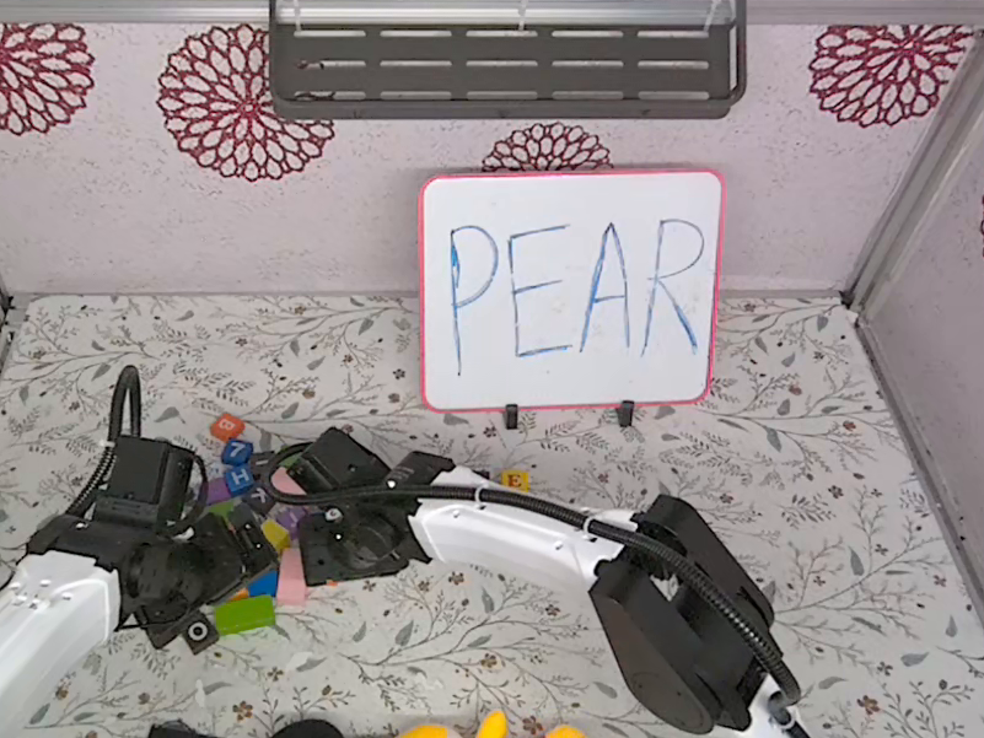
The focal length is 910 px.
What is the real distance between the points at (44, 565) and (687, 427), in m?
0.778
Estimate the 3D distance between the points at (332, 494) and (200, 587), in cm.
13.4
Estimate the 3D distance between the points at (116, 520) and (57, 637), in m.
0.151
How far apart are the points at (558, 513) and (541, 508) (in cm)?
1.2
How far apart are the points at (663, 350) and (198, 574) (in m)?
0.617
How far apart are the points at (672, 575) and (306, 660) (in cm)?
42.5
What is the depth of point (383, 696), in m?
0.895
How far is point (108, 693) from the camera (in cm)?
89.7
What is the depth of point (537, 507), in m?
0.636
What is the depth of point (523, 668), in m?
0.912
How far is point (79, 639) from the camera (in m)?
0.573
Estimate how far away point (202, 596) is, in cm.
77.6
